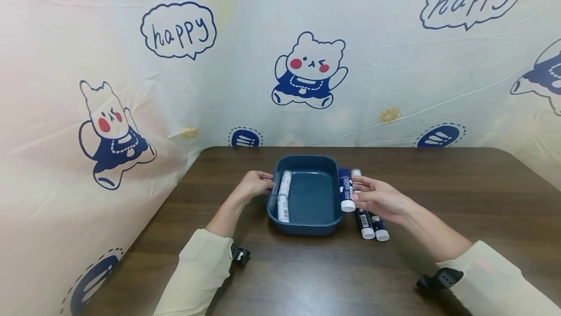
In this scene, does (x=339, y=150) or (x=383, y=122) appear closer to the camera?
(x=383, y=122)

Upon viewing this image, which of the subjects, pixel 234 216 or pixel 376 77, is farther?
pixel 376 77

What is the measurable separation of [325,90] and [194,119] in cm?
39.9

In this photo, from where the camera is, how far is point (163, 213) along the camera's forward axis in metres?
0.521

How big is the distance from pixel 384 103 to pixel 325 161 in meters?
0.247

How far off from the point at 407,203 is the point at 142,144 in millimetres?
550

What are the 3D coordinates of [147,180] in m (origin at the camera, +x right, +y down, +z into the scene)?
(-0.330, 0.059, 0.481)

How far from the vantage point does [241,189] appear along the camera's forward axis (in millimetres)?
397

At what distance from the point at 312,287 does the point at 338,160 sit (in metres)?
0.431

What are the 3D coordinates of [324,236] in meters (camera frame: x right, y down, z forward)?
(0.077, 0.188, 0.443)

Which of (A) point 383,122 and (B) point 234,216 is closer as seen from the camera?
(B) point 234,216

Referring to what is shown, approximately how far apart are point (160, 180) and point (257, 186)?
294mm

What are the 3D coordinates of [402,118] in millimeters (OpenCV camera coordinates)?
(343, -128, 618)

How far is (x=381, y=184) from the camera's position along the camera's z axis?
388 millimetres

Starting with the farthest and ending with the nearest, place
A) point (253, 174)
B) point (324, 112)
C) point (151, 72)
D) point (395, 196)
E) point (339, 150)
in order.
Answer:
point (339, 150) → point (324, 112) → point (151, 72) → point (253, 174) → point (395, 196)

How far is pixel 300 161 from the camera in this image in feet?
1.929

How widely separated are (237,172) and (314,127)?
0.292 metres

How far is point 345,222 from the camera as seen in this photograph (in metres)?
0.470

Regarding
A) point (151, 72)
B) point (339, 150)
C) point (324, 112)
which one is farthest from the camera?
point (339, 150)

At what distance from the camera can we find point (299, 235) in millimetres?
450

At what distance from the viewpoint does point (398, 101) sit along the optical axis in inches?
22.63

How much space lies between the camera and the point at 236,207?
0.379 meters

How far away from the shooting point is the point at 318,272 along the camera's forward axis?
0.379m
